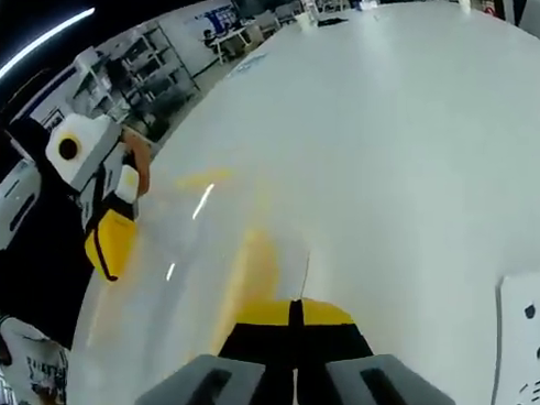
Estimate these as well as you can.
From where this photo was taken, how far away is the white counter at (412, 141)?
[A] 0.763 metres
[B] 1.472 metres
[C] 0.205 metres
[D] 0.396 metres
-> [C] 0.205 metres
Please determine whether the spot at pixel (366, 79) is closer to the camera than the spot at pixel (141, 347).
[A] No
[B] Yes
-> [A] No
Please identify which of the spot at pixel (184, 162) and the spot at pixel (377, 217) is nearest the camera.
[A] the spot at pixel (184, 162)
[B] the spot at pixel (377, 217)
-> [B] the spot at pixel (377, 217)
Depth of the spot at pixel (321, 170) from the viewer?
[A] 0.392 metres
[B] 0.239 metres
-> [B] 0.239 metres
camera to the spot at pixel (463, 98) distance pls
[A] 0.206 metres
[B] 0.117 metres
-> [A] 0.206 metres
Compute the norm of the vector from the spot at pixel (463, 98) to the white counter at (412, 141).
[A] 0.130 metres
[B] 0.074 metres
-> [A] 0.130 metres
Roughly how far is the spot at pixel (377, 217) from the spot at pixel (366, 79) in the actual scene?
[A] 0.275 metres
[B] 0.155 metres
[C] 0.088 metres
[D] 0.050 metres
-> [A] 0.275 metres
